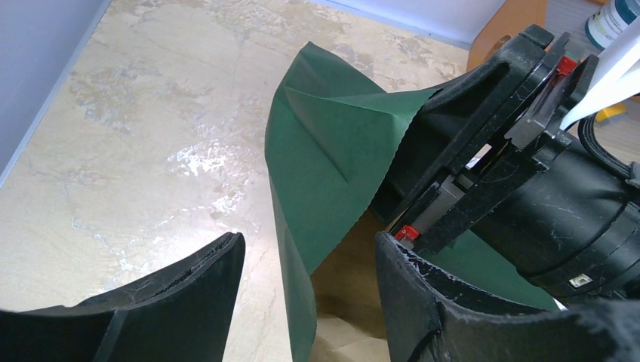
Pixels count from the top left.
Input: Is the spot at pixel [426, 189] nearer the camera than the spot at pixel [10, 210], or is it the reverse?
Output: the spot at pixel [426, 189]
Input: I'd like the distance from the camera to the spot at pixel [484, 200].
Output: 11.9 cm
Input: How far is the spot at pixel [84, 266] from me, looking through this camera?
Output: 41.2 cm
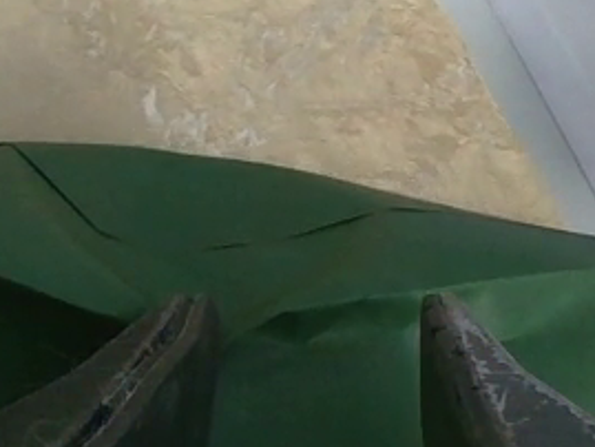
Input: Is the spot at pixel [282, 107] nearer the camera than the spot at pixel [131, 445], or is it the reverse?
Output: the spot at pixel [131, 445]
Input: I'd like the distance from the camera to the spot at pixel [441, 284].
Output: 17.7 cm
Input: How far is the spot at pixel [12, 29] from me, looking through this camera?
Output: 19.6 cm
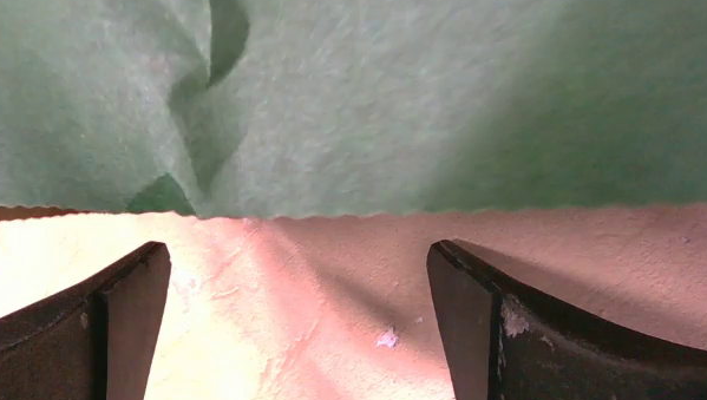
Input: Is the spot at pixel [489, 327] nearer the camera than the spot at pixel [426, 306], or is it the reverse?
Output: the spot at pixel [489, 327]
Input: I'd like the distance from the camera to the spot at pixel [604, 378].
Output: 6.7 cm
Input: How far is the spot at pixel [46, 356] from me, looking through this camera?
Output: 7.5 cm
